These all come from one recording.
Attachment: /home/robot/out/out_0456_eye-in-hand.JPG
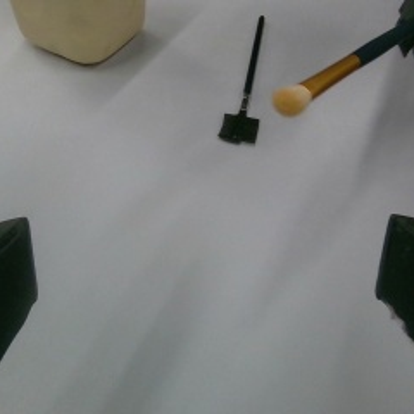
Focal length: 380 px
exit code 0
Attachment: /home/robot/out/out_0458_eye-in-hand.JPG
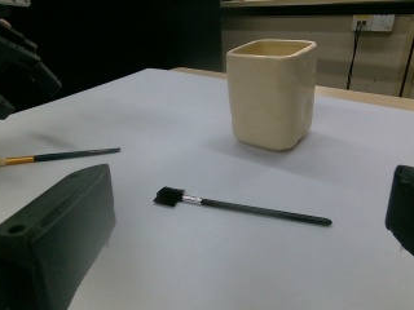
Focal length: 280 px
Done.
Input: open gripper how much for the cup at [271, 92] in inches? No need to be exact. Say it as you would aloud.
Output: four inches
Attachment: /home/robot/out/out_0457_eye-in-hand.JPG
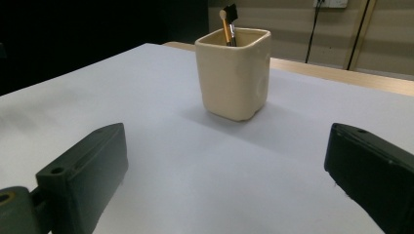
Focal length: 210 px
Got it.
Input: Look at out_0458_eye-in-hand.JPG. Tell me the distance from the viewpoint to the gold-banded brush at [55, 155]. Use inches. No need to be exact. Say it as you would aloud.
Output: fourteen inches
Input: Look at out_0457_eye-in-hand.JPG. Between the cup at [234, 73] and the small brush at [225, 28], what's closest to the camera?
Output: the cup
